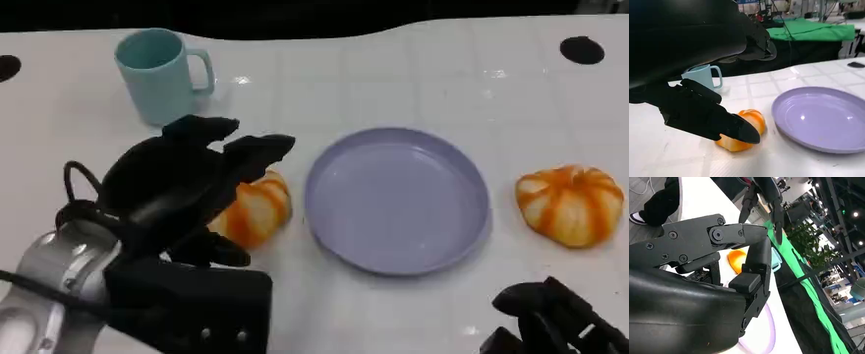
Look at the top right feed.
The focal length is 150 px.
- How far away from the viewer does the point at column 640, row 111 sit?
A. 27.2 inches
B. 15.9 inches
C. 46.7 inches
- B.
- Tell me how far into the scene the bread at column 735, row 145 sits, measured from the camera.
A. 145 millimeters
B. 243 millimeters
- B.
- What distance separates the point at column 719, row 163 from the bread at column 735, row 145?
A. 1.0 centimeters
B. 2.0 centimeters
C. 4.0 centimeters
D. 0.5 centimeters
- C.
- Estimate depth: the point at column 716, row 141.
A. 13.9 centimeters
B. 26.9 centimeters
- B.
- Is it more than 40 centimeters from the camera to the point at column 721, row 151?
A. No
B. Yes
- A.
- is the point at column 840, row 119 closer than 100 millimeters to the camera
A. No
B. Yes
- A.
